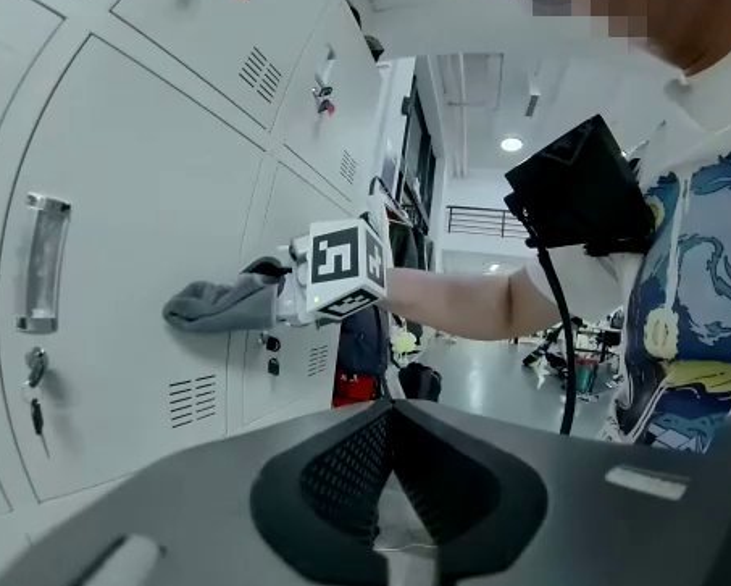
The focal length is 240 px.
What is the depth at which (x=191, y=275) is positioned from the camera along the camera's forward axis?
0.846 ft

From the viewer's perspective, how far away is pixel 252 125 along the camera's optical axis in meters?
0.28

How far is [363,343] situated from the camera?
3.169 feet

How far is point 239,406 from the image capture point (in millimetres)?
341

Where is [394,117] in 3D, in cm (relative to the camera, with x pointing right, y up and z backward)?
(23.7, 163.1, -193.7)

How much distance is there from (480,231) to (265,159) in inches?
257.03

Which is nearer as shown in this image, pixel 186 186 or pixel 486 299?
pixel 186 186

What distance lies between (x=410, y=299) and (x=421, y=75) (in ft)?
16.28

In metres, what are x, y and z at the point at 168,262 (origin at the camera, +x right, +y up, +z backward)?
(-0.215, 0.031, -0.230)

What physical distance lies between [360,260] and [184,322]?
0.661 ft

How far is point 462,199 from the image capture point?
583.7 cm

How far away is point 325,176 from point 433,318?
0.35 meters

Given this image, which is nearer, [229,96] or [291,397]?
[229,96]

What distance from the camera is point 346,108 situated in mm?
473

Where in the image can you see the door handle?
[42,262]

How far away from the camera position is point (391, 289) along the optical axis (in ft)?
1.09

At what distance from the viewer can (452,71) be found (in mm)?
3288

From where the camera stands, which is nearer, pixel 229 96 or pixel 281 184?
pixel 229 96
